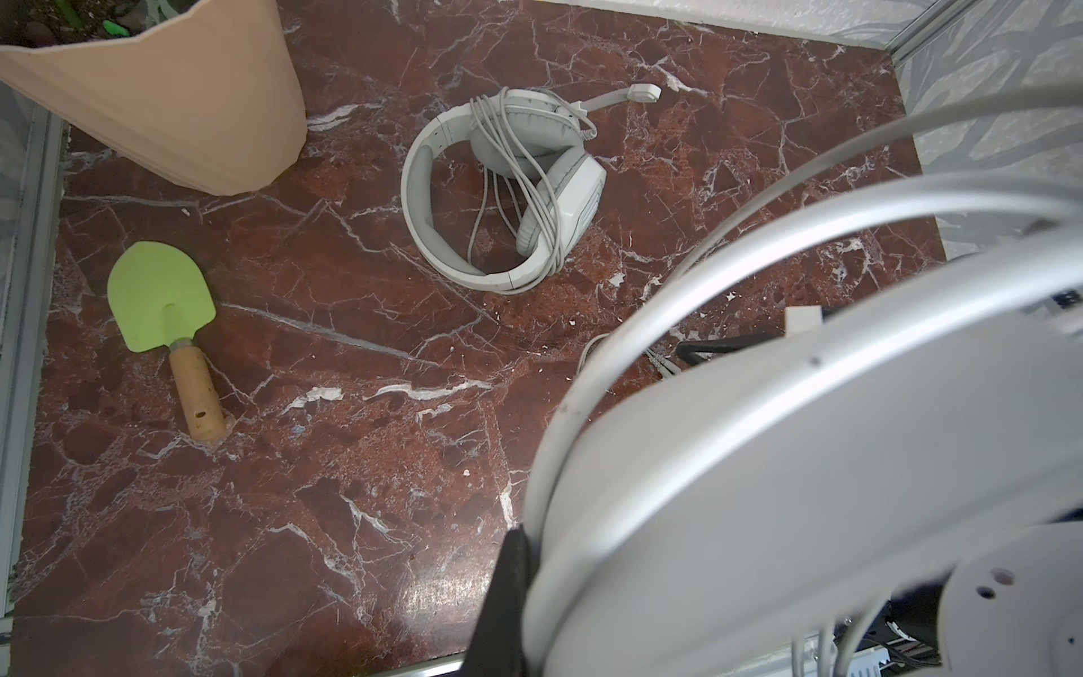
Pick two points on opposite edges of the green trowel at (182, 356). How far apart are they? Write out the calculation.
Actual size: about 19.6 cm
Edge pixels: (136, 242), (216, 438)
Apparent size = sqrt((216 - 136)^2 + (438 - 242)^2) = 212 px
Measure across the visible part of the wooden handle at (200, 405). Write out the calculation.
Actual size: about 8.5 cm
Edge pixels: (184, 345), (210, 440)
Apparent size = sqrt((210 - 184)^2 + (440 - 345)^2) = 98 px
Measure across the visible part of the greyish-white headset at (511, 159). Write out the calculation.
Actual size: about 18.3 cm
Edge pixels: (436, 118), (597, 206)
Apparent size = sqrt((597 - 436)^2 + (206 - 118)^2) = 183 px
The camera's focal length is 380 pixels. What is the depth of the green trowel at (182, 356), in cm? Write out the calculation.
Distance from the camera = focal length * actual size / apparent size = 380 * 19.6 / 212 = 35.1 cm
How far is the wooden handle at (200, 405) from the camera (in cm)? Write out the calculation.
Distance from the camera = focal length * actual size / apparent size = 380 * 8.5 / 98 = 33.0 cm
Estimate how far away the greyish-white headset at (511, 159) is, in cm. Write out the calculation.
Distance from the camera = focal length * actual size / apparent size = 380 * 18.3 / 183 = 38.0 cm
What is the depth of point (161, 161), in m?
0.304
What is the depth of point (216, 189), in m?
0.359
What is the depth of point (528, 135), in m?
0.364
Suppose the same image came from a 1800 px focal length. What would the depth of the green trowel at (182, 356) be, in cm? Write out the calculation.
Distance from the camera = focal length * actual size / apparent size = 1800 * 19.6 / 212 = 166.4 cm
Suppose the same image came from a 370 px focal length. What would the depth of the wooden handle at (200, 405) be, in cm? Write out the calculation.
Distance from the camera = focal length * actual size / apparent size = 370 * 8.5 / 98 = 32.1 cm
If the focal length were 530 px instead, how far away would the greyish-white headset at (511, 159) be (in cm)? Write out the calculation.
Distance from the camera = focal length * actual size / apparent size = 530 * 18.3 / 183 = 53.0 cm
